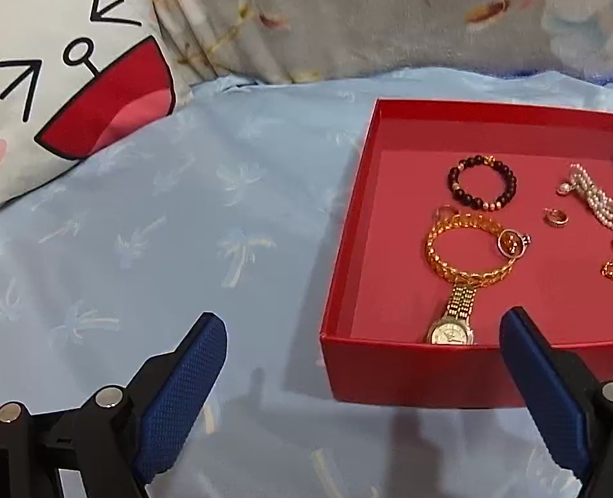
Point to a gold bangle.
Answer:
(466, 249)

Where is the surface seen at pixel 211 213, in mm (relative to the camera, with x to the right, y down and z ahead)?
(-71, -25, 292)

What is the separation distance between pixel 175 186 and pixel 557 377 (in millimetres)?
317

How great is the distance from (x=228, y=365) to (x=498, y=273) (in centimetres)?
15.2

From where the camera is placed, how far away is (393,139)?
0.33 meters

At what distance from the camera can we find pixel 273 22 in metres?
0.44

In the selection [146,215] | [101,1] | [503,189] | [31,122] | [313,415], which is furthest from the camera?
[101,1]

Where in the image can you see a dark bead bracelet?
(482,182)

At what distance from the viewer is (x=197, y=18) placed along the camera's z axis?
1.509 feet

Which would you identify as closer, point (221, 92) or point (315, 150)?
point (315, 150)

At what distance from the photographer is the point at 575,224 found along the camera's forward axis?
0.23 metres

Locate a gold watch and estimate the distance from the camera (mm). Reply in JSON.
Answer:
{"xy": [453, 317], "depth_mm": 176}

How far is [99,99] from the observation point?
37.4 centimetres

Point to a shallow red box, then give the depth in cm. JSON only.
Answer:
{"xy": [489, 372], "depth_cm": 13.2}

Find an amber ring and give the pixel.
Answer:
(512,244)

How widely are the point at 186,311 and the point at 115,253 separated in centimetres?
9.1

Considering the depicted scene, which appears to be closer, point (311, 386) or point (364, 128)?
point (311, 386)

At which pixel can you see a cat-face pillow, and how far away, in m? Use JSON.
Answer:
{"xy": [37, 75], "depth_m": 0.322}

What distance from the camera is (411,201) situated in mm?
275

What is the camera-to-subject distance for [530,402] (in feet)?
0.28

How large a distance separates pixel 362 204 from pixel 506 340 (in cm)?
13.9

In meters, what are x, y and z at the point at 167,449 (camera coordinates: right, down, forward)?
(-0.032, 0.045, 0.077)

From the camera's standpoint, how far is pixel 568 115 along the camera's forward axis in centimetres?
27.0
